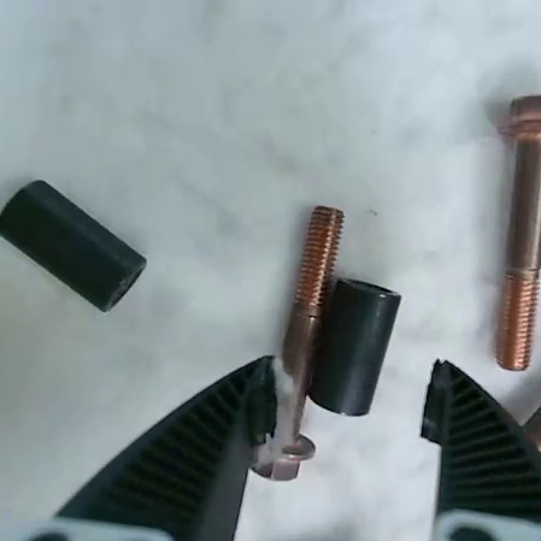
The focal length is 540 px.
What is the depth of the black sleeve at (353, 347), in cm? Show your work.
Actual span: about 1.8 cm
Edge pixels: (318, 338), (383, 356)
Apparent span = sqrt((383 - 318)^2 + (356 - 338)^2) = 67 px
Depth = focal length * actual span / apparent span = 540 * 1.8 / 67 = 14.5 cm
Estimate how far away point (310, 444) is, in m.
0.154
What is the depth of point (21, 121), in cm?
14.2
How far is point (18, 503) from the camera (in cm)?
15.6
